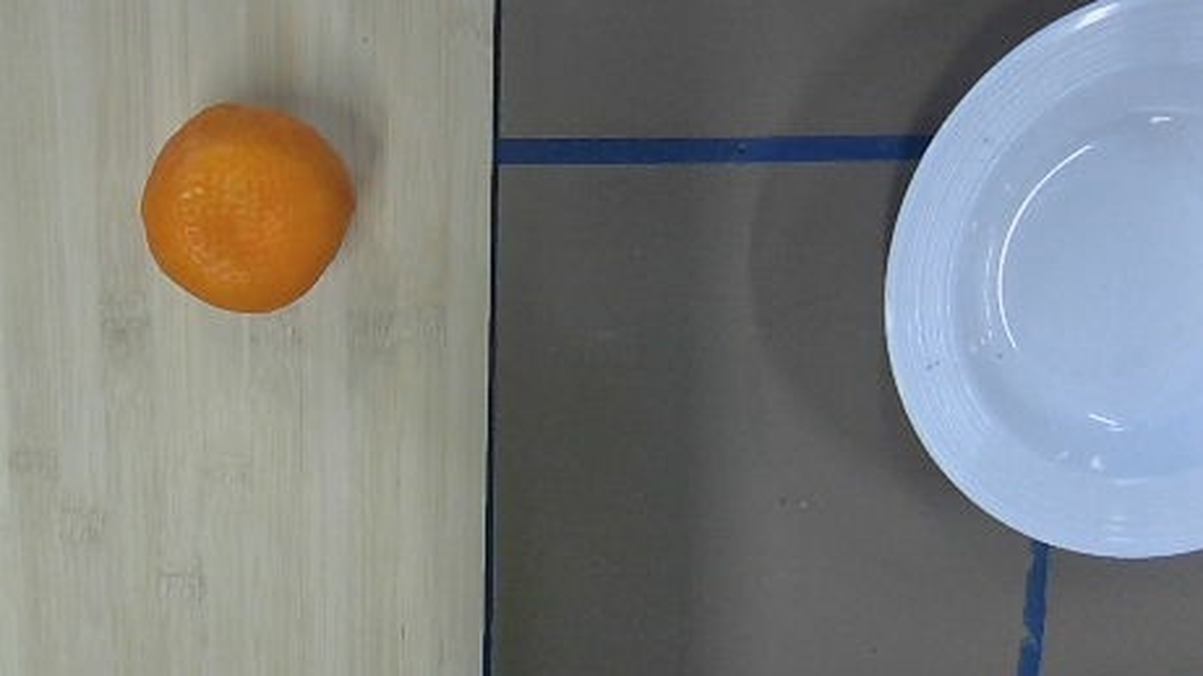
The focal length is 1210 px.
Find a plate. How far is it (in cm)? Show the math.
Location: (1079, 275)
Edge pixels: (1079, 11), (1079, 549)
Apparent size = 549 - 11 = 538 px
Physical size: about 20.9 cm
Distance = focal length * physical size / apparent size = 1210 * 20.9 / 538 = 47.0 cm
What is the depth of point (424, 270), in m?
0.473
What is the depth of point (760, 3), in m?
0.465
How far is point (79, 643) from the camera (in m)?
0.498
